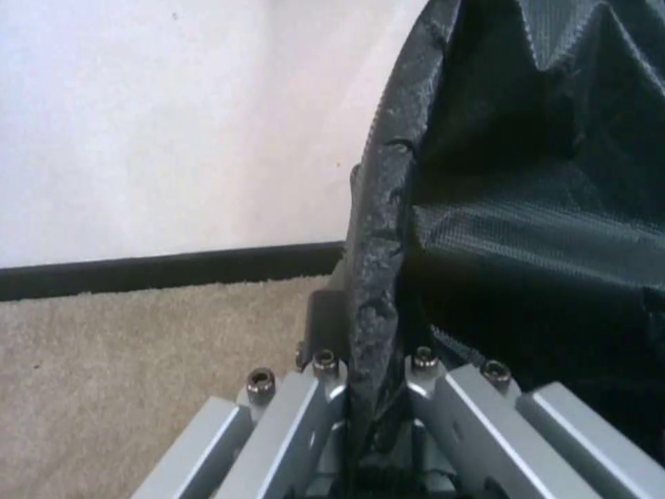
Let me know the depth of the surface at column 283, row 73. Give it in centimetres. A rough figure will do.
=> Maybe 43 centimetres.
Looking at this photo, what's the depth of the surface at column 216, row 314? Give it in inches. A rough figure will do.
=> About 23 inches.
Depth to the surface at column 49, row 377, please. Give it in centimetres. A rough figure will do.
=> Looks like 50 centimetres.
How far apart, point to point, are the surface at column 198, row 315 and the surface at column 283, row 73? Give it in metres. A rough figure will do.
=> Around 0.33 metres.
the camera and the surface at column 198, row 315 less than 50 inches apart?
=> yes
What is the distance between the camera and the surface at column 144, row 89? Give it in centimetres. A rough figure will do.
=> Maybe 42 centimetres.
